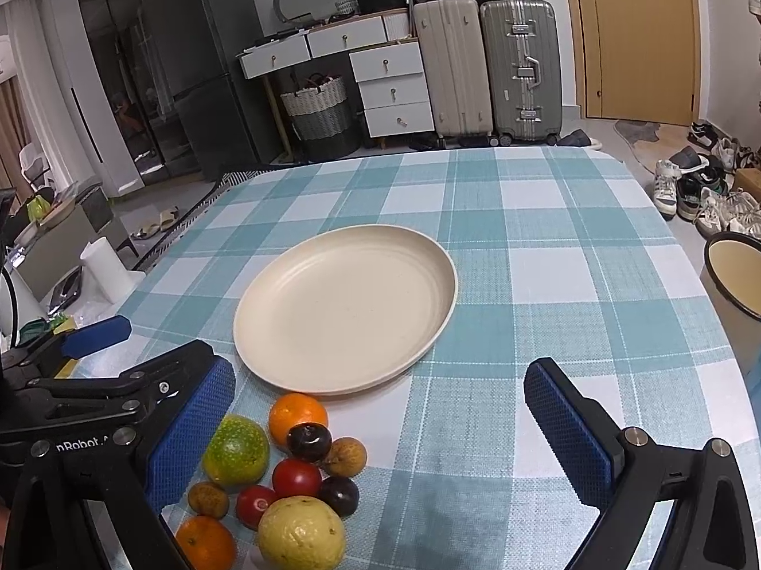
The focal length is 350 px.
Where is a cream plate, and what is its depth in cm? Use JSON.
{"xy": [277, 303], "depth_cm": 33.7}
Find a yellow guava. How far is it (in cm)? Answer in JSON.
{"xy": [301, 537], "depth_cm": 12.9}
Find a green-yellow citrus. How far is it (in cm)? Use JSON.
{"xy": [235, 451], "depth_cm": 18.5}
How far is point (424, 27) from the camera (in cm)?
137.7
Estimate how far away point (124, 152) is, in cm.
235.4
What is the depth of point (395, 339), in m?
0.275
